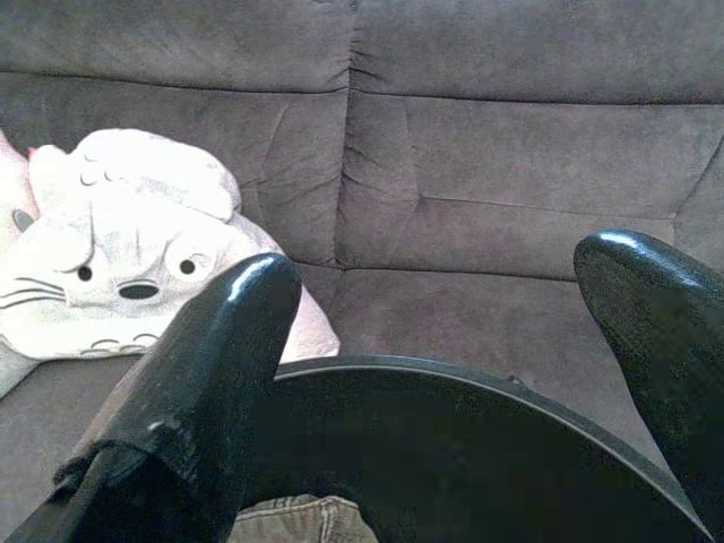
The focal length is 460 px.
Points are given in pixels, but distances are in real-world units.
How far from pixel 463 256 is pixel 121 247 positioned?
541mm

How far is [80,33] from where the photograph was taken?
2.865 ft

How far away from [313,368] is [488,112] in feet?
2.159

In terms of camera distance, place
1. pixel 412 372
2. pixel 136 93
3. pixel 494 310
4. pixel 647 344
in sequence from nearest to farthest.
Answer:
pixel 647 344 < pixel 412 372 < pixel 494 310 < pixel 136 93

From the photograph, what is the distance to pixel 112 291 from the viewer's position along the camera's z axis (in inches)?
22.49

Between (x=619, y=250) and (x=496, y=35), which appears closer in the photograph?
(x=619, y=250)

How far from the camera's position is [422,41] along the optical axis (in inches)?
31.03

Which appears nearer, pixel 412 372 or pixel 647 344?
pixel 647 344

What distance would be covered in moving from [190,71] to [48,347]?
0.547 metres

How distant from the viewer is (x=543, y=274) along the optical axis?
0.812 meters

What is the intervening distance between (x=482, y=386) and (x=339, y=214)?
64.4cm

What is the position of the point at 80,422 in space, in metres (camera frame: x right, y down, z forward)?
(-0.363, 0.201, 0.582)

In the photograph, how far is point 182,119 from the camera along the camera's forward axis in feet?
2.846

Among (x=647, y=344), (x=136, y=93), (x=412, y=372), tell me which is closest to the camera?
(x=647, y=344)

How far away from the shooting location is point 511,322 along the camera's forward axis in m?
0.714

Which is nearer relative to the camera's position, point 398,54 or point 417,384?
point 417,384

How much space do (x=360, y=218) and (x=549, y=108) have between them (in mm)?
374

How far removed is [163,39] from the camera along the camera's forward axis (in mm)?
847

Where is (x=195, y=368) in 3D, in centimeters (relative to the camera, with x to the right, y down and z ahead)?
(-2.3, 1.4, 6.2)

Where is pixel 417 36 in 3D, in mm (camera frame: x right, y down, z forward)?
(92, -395, 790)

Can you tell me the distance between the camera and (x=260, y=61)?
83.5 cm

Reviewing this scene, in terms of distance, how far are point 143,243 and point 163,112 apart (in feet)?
1.381

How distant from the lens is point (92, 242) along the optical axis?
55.9cm
